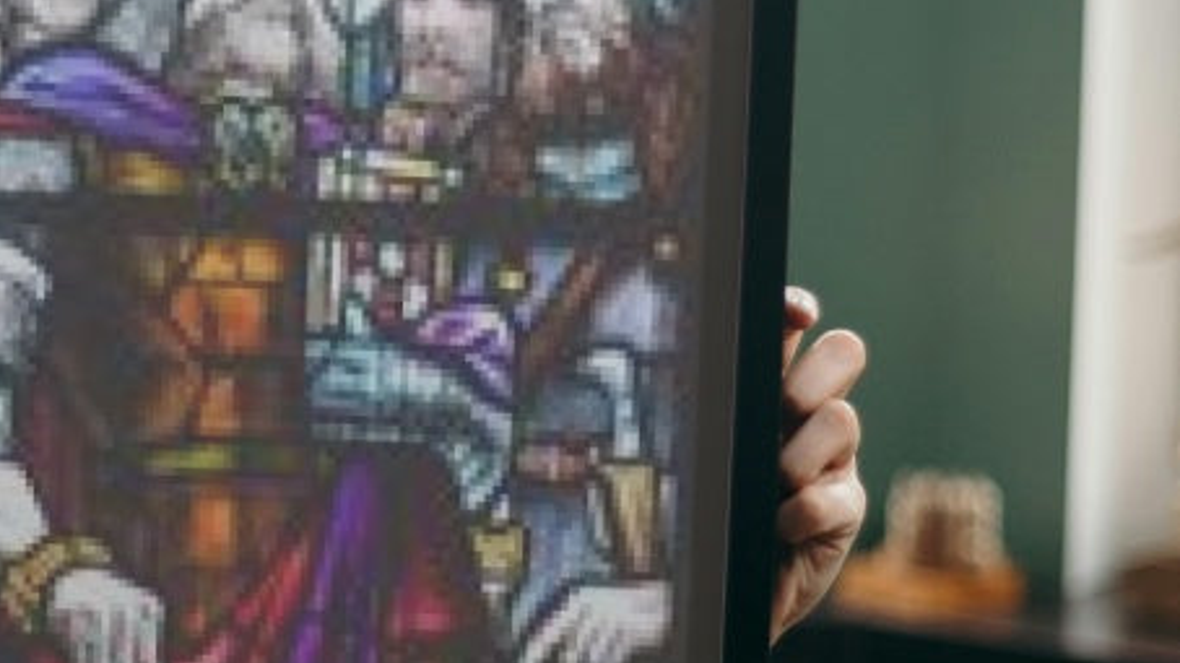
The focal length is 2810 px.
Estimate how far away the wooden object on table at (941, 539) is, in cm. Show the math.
Edges: (840, 582), (1024, 582)
True size ~ 16.1 cm
Apparent size = 1024 - 840 = 184 px
Distance = focal length * true size / apparent size = 2810 * 16.1 / 184 = 245.9 cm
